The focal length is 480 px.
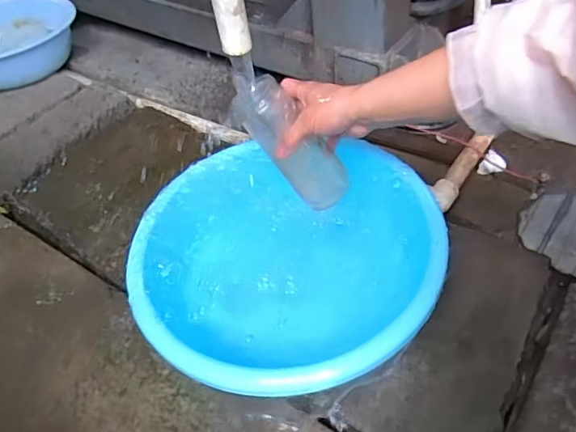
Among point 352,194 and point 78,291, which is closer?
point 352,194

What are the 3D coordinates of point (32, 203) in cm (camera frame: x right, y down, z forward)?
(-45.8, -2.2, 89.9)

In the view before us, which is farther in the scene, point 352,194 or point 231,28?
point 352,194

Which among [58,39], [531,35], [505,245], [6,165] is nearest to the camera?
[531,35]

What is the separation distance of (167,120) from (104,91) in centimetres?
20.1

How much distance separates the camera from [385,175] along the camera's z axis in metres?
0.641

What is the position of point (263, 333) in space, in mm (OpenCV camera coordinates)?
(-25, 124, 511)

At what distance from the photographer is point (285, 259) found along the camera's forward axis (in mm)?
567

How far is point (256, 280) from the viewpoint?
0.553 meters

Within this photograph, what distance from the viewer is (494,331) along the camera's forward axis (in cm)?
61.5

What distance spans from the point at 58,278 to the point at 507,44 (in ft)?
2.352

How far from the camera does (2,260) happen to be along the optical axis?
0.822 metres

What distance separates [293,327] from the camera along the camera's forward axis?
508 millimetres

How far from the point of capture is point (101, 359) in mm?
681

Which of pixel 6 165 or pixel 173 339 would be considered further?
pixel 6 165

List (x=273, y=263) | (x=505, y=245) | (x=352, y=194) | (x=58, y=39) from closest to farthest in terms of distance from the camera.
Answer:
(x=273, y=263)
(x=352, y=194)
(x=505, y=245)
(x=58, y=39)

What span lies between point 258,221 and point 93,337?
306 millimetres

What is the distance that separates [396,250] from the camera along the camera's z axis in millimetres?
560

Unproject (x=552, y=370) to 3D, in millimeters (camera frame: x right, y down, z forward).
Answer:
(324, 189, 571)

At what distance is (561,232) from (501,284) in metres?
0.145

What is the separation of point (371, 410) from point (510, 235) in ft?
1.187

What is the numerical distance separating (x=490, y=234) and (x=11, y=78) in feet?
3.547

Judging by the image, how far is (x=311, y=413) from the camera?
1.839 feet
